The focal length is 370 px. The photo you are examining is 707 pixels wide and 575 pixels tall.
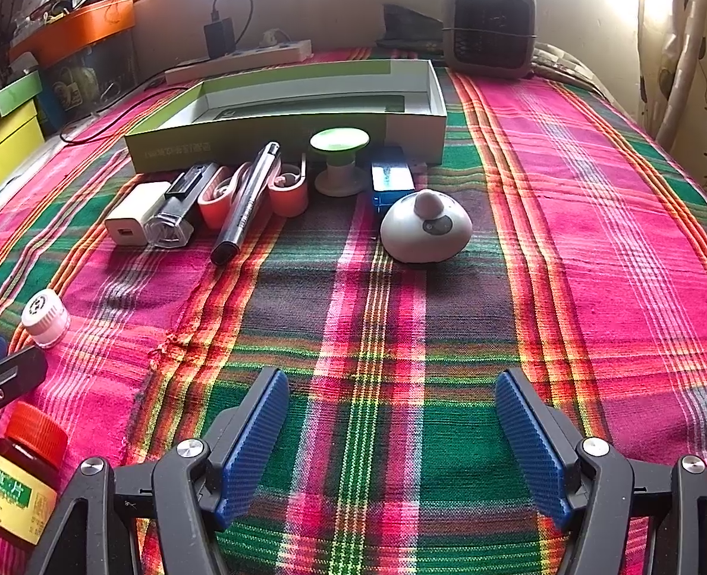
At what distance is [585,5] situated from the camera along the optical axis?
1.309 ft

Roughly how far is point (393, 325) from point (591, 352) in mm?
82

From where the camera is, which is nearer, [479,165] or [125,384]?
[125,384]

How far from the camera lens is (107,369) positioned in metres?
0.13

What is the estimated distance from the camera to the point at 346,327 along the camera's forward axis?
14.3cm

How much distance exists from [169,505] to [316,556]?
0.05 m

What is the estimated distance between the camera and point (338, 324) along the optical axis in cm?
14.4

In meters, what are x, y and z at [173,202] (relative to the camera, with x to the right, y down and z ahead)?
(-0.101, -0.046, 0.183)

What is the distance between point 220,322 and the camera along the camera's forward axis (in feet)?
0.49

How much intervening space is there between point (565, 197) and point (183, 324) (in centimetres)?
22.2

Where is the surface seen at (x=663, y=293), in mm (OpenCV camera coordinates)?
(156, 4, 137)

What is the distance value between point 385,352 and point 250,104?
31.5 centimetres

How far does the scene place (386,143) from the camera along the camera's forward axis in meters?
0.22

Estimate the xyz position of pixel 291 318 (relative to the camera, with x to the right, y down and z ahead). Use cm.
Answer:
(-2.6, 1.3, 14.9)

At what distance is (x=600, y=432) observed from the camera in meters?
0.10

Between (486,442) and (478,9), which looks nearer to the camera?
(486,442)

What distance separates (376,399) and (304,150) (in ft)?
0.56

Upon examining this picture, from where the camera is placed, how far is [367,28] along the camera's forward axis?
0.52 meters

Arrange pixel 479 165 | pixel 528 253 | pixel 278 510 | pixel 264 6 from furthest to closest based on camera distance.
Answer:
pixel 264 6, pixel 479 165, pixel 528 253, pixel 278 510

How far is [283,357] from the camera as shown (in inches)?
5.28

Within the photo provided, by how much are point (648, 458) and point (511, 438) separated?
60mm

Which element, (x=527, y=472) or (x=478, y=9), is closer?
(x=527, y=472)

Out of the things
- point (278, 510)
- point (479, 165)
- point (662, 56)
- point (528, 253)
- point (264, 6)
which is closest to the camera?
point (278, 510)
